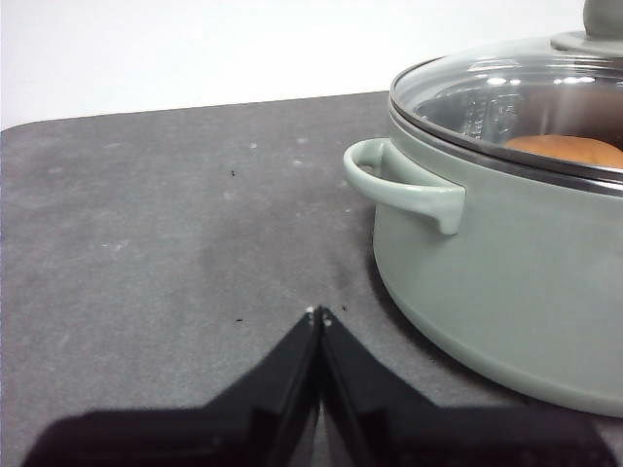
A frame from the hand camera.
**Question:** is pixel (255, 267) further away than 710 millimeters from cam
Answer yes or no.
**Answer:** No

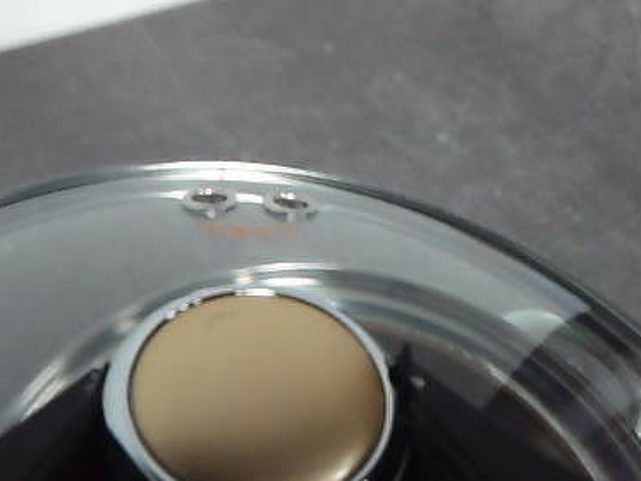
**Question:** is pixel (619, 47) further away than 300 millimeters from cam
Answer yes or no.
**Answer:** Yes

